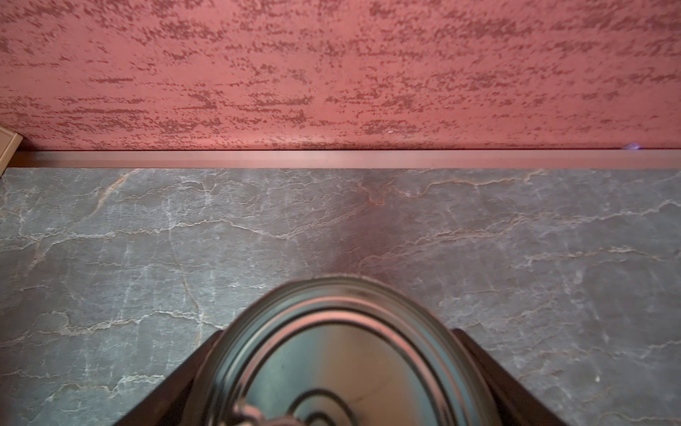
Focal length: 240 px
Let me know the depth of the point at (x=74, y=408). 16.6 cm or so.
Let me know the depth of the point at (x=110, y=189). 23.1 cm or so.
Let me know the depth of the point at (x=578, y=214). 18.7 cm or so.
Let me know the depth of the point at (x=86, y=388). 17.0 cm or so.
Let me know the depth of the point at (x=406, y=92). 18.5 cm or so.
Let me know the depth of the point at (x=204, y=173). 22.9 cm or so.
